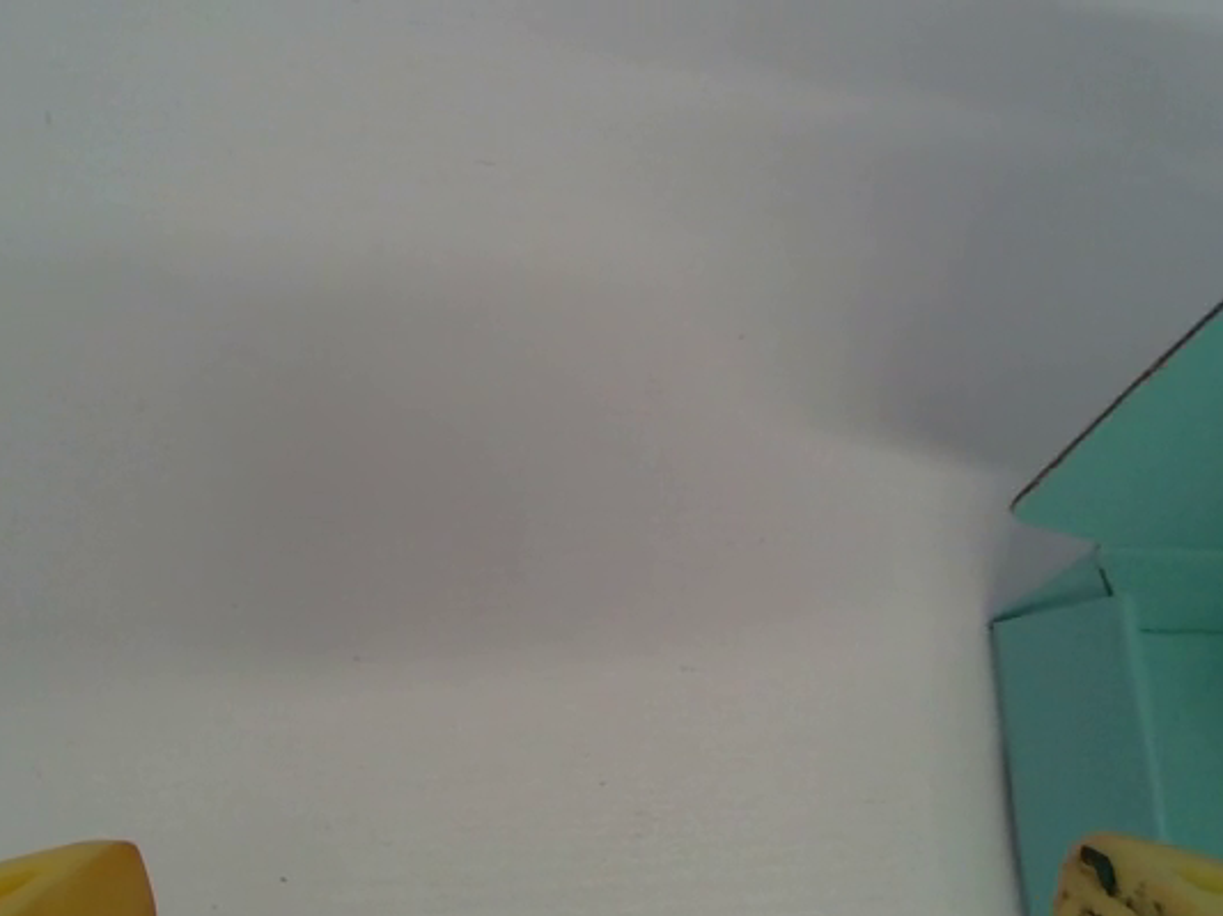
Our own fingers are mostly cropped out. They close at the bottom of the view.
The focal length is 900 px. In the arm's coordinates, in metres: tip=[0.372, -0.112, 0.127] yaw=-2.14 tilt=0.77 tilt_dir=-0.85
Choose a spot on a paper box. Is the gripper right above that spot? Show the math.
Paper box: at (1208, 666)
Spot straight below the gripper: (475, 841)
Gap right in the image ≈ 0.206 m
Gap up in the image ≈ 0.047 m
Image right, in the arm's axes = (cos(yaw), sin(yaw)) = (cos(-2.14), sin(-2.14)) = (-0.539, -0.842)
Image up, in the arm's axes = (-sin(yaw), cos(yaw)) = (0.842, -0.539)
Move = gap right × image right + gap up × image up = 0.206 × (-0.539, -0.842) + 0.047 × (0.842, -0.539) = (-0.071, -0.199) m
Goal = tip + move = (0.372, -0.112) + (-0.071, -0.199) = (0.301, -0.311) m
Distance to move = √((-0.071)² + (-0.199)²) = 0.211 m
Lined up (within 0.02 m)? 0.211 ≥ 0.02, so no
